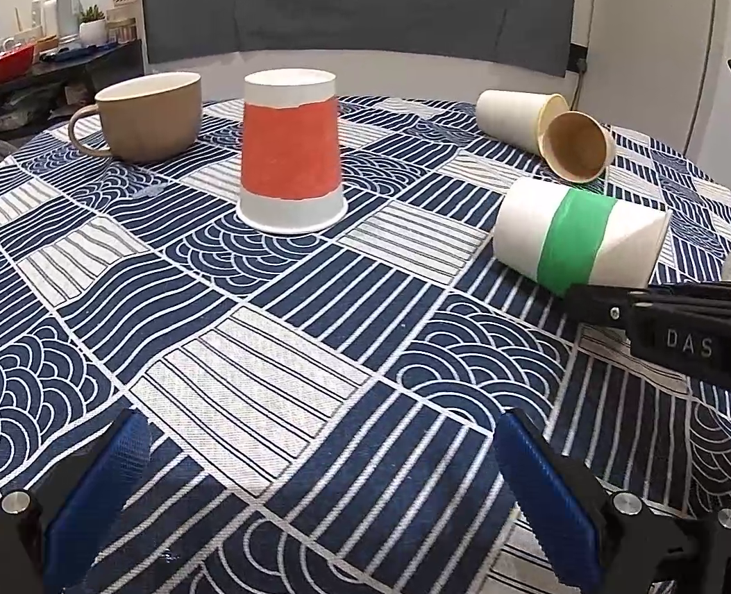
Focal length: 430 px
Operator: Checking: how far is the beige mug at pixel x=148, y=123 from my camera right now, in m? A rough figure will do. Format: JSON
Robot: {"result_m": 0.30}
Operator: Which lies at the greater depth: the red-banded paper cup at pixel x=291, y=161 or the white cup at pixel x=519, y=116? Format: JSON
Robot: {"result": "white cup"}
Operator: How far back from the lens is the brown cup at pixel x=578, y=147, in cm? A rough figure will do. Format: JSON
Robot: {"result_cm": 38}
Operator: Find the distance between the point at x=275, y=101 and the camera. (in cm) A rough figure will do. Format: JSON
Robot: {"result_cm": 21}
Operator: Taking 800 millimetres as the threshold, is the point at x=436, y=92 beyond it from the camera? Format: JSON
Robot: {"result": true}
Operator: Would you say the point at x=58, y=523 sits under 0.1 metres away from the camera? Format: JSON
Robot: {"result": true}
